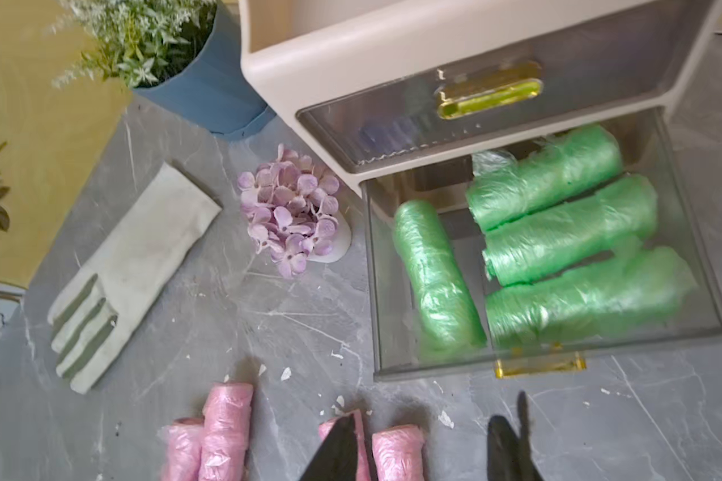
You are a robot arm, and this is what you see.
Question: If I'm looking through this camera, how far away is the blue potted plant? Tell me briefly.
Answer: It's roughly 14.0 in from the lens.

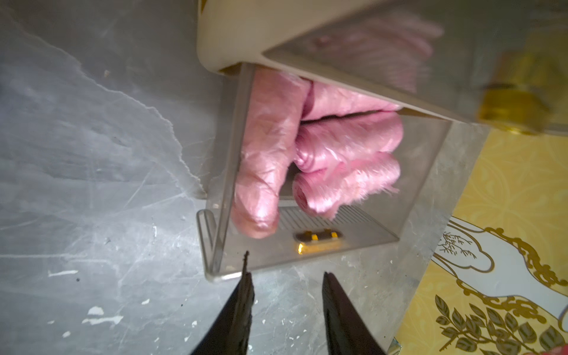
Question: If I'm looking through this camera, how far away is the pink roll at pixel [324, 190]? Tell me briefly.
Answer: It's roughly 6.0 in from the lens.

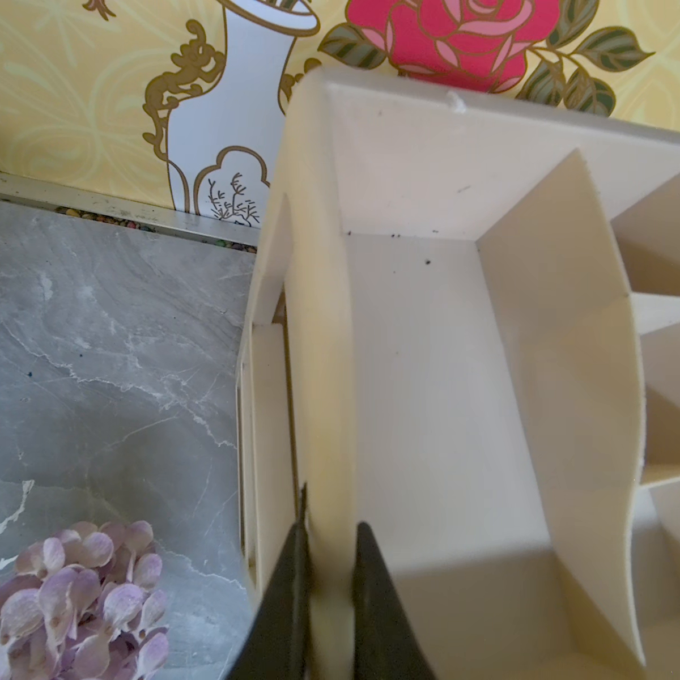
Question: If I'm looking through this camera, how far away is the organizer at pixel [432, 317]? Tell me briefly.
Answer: It's roughly 8.0 in from the lens.

